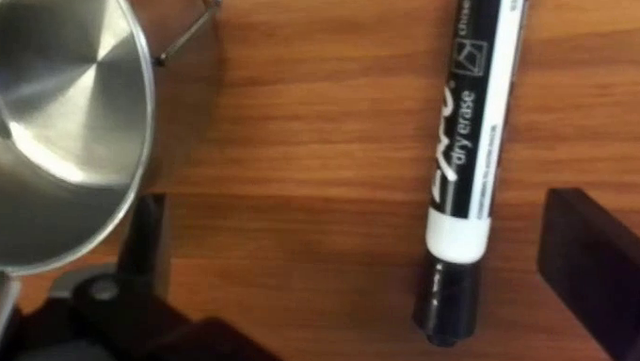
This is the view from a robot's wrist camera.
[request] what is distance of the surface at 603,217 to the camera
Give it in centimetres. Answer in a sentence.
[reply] Looking through the camera, the surface at 603,217 is about 14.9 cm away.
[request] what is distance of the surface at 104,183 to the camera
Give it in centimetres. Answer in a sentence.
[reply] Looking through the camera, the surface at 104,183 is about 23.8 cm away.
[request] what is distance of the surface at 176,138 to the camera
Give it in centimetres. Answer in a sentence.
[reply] Looking through the camera, the surface at 176,138 is about 19.1 cm away.
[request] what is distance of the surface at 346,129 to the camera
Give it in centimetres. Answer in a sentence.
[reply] Looking through the camera, the surface at 346,129 is about 22.4 cm away.
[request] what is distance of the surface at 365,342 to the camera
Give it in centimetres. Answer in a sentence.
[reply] Looking through the camera, the surface at 365,342 is about 24.3 cm away.
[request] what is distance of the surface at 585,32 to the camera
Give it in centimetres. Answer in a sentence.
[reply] Looking through the camera, the surface at 585,32 is about 20.4 cm away.
